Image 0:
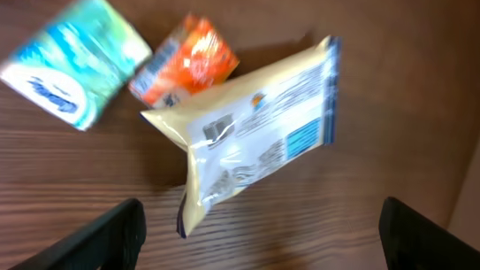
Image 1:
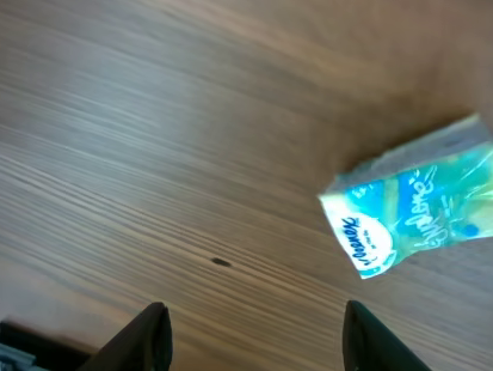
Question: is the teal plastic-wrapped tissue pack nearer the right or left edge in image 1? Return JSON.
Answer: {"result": "right"}

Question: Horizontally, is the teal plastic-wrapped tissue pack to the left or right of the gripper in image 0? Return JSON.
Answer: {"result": "left"}

